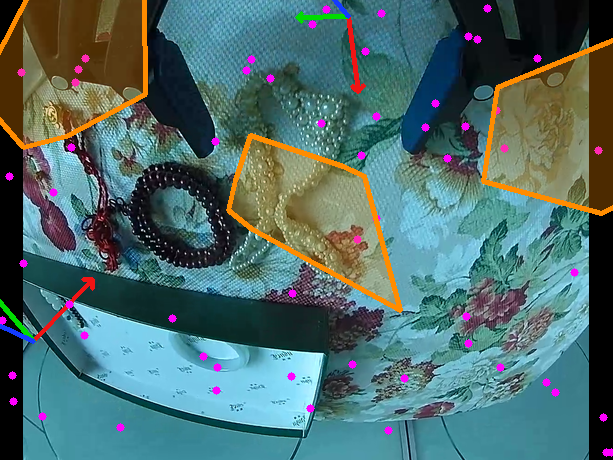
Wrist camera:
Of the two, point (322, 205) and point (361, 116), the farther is point (322, 205).
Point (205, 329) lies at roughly 15.3 cm from the camera.
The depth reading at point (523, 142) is 11.1 cm.
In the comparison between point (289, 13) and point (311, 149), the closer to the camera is point (289, 13).
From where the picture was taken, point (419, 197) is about 13.4 cm away.
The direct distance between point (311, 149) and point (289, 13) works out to 6.2 cm.
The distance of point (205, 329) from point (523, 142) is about 20.7 cm.
